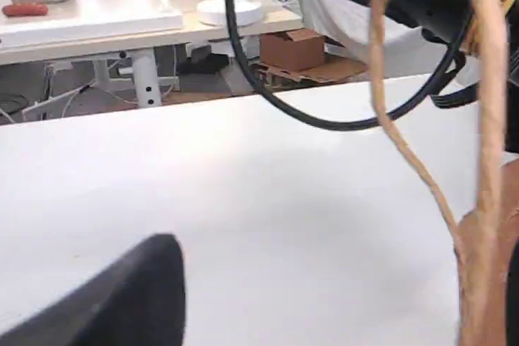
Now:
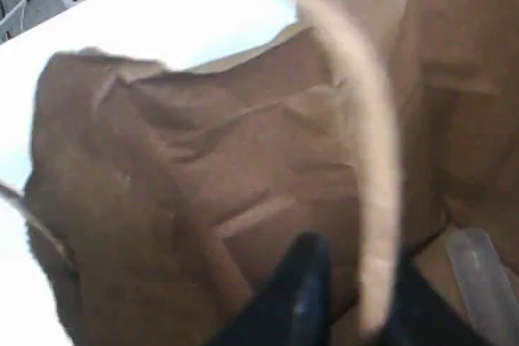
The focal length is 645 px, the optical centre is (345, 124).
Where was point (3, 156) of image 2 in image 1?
[75, 212]
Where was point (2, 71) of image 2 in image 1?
[88, 138]
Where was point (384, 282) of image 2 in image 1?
on the gripper
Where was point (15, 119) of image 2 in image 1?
[93, 183]
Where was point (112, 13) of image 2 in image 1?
[205, 120]
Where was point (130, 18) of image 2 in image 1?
[222, 129]
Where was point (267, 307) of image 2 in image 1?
on the gripper
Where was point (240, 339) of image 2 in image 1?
on the gripper
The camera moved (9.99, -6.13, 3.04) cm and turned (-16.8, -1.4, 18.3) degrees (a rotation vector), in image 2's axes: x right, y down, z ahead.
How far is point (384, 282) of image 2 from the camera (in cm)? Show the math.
Same point in image 1: it moves with the camera, so can't triangulate
Estimated depth ≈ 9.5 cm
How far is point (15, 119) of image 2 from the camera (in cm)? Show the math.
Same point in image 1: (93, 183)
Lens distortion: small
With the camera's turn undone = (93, 183) rotated by (16.8, 1.4, -18.3) degrees = (112, 69)
Shift in x = 112 − 15 = 97 px
Pixels from centre = 112 − 345 = -233 px
Depth = (focal length × move right − pixels from centre × move ahead) / shift = (645 × 9.99 − (-233) × 3.04) / 97 = (6443.55 − (-708.32)) / 97 = 7151.87 / 97 = 73.7 cm
